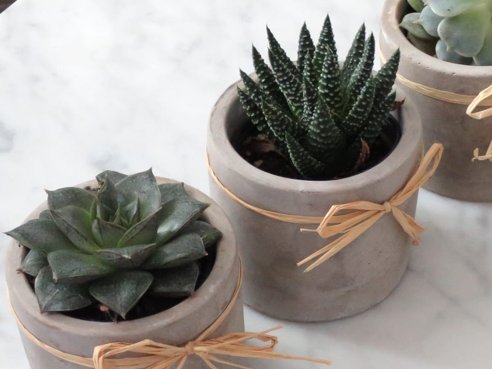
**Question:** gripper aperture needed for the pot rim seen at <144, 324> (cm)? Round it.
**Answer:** About 8 cm

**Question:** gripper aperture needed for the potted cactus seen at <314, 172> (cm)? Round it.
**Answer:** About 8 cm

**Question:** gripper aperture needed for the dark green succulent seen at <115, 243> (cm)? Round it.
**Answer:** About 7 cm

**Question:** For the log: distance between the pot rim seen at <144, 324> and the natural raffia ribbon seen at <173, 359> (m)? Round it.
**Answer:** About 0.02 m

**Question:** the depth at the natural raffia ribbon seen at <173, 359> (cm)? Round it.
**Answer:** About 54 cm

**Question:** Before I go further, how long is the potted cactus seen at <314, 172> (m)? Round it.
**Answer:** About 0.12 m

